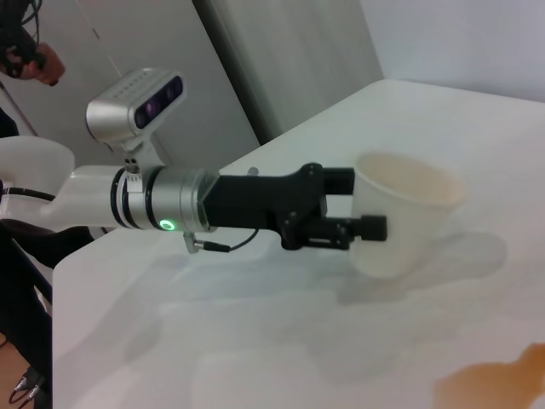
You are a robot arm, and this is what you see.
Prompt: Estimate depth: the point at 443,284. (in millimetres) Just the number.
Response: 420

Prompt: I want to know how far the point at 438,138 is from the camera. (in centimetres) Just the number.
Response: 63.5

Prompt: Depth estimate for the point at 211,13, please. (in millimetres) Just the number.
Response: 1767

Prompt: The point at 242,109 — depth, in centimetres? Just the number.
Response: 192.4

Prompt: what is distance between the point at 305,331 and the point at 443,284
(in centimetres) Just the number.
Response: 11.9

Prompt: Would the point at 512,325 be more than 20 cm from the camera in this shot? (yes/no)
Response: yes

